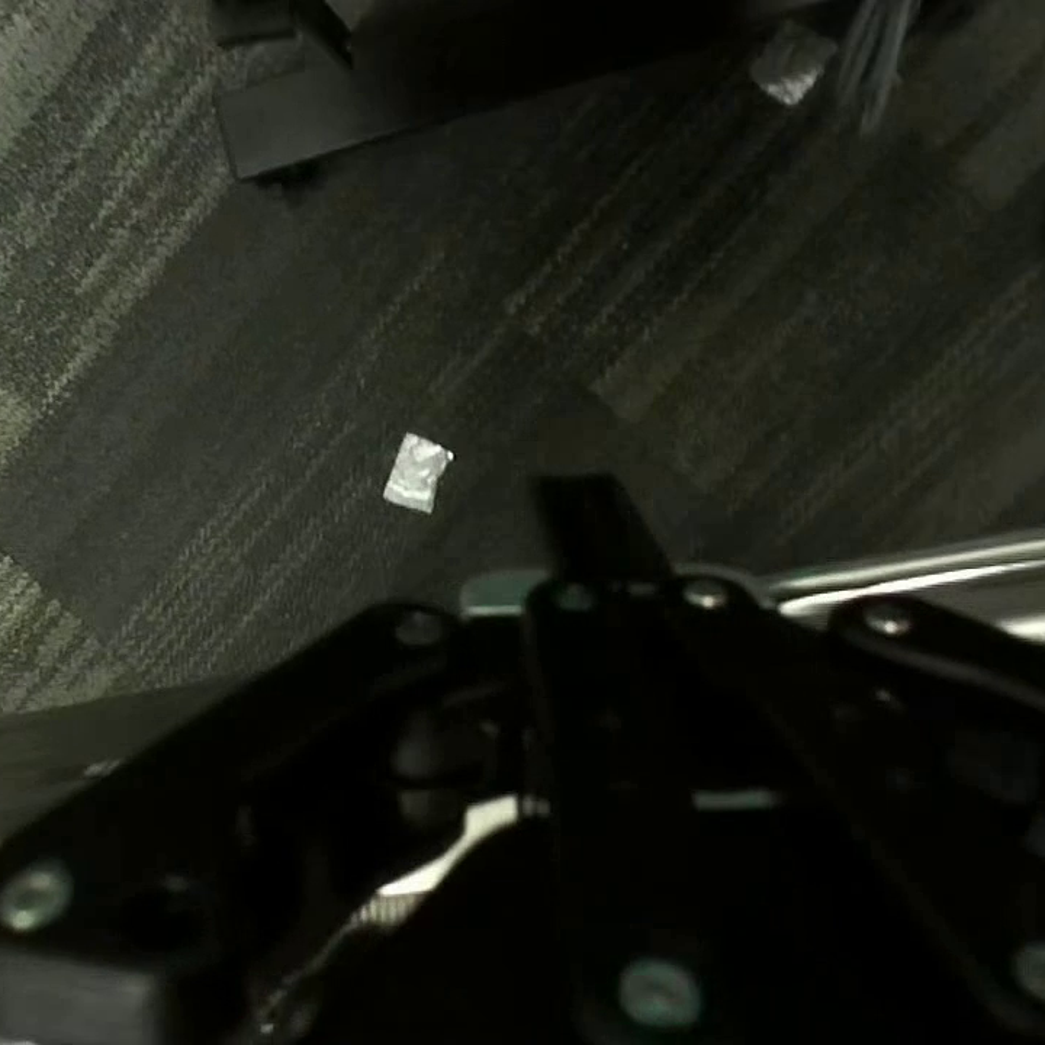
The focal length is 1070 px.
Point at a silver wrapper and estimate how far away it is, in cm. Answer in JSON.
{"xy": [417, 473], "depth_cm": 101.7}
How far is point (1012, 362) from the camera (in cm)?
92.0
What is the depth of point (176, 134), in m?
1.012
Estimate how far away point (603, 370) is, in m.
0.979
